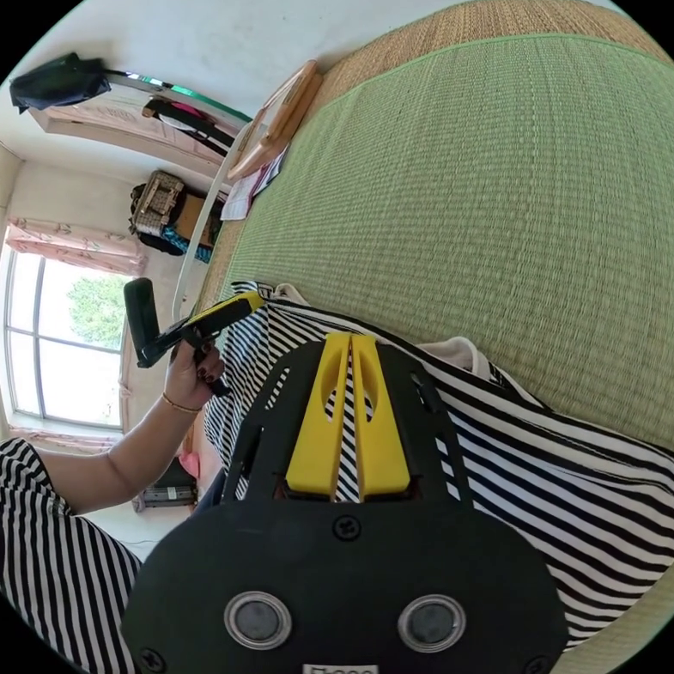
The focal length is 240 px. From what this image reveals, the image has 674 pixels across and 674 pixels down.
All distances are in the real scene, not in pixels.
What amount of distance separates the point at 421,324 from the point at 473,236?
8.6cm

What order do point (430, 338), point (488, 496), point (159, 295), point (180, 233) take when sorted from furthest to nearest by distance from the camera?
1. point (159, 295)
2. point (180, 233)
3. point (430, 338)
4. point (488, 496)

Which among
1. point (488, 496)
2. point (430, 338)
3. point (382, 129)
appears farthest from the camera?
point (382, 129)

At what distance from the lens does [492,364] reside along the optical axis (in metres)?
0.137

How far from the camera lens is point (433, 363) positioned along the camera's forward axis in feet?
0.535

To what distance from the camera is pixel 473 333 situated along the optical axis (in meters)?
0.157

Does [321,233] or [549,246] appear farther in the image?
[321,233]

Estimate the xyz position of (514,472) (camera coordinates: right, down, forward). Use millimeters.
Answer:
(111, 85, 111)

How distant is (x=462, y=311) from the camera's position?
0.166 m

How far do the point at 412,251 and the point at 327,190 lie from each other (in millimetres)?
219

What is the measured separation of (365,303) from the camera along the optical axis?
0.802ft

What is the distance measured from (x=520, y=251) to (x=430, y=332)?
9.4 cm

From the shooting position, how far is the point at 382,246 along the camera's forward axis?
0.782 ft

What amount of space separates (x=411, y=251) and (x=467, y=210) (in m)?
0.064

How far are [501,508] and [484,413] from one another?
0.068 m

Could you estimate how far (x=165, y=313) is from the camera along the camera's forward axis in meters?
2.805

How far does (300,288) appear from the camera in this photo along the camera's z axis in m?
0.345

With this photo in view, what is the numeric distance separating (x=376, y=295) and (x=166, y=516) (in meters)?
4.697

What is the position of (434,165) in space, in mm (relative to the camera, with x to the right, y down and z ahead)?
(98, -177, 198)

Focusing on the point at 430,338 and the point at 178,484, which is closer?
the point at 430,338

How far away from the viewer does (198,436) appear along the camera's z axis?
323.8cm

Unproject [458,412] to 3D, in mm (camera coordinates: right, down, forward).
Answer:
(83, 51, 146)

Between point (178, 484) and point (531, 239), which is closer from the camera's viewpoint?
point (531, 239)
